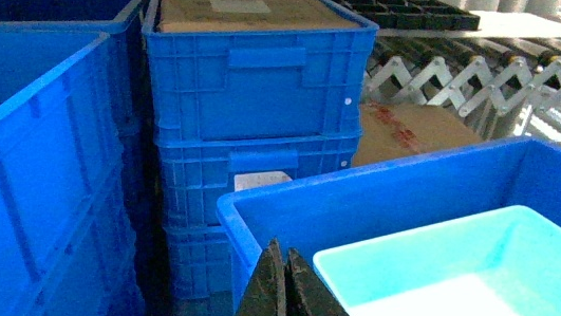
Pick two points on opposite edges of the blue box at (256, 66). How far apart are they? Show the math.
True size ≈ 29.6 cm
Opposite edges: (150, 66), (363, 67)
Apparent size = √((363 − 150)² + (67 − 66)²) = 213 px
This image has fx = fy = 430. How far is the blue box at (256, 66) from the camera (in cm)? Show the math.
Distance = focal length × true size ÷ apparent size = 430 × 29.6 ÷ 213 = 59.8 cm
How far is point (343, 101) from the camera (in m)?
0.629
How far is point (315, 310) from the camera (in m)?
0.077
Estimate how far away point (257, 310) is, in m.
0.080
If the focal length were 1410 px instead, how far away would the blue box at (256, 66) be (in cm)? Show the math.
Distance = focal length × true size ÷ apparent size = 1410 × 29.6 ÷ 213 = 195.9 cm
